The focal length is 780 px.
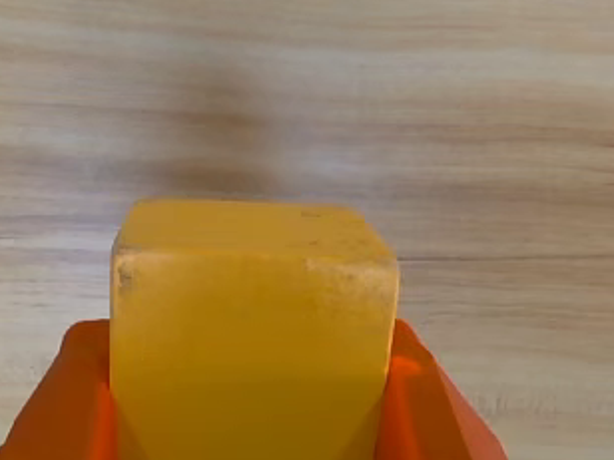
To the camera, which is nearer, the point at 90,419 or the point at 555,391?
the point at 90,419

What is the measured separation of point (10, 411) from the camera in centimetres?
25.5

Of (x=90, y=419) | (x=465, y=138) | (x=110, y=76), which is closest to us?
(x=90, y=419)

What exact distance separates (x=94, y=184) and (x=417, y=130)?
0.10 metres

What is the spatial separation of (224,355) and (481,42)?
0.17 metres

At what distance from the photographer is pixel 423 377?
0.408 feet

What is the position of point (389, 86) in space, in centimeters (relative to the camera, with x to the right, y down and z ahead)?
(2.4, -4.3, 24.9)

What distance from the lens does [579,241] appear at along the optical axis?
27.1cm

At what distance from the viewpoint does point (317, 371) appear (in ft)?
0.40

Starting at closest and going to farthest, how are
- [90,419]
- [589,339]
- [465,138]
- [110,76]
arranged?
1. [90,419]
2. [110,76]
3. [465,138]
4. [589,339]

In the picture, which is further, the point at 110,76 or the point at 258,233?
the point at 110,76

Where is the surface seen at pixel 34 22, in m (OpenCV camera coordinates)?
(-0.081, -0.061, 0.229)

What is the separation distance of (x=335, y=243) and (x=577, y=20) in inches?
6.43

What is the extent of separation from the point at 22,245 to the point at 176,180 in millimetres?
54

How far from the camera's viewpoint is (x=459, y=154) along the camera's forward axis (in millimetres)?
258

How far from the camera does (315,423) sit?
123 mm

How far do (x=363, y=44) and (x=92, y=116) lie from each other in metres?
0.09

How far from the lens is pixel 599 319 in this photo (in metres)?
0.28

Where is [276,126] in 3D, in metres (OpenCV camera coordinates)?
(-0.010, -0.032, 0.247)

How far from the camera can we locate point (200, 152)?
0.804 feet

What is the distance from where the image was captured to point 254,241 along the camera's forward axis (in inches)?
4.76

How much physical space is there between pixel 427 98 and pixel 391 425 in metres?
0.15
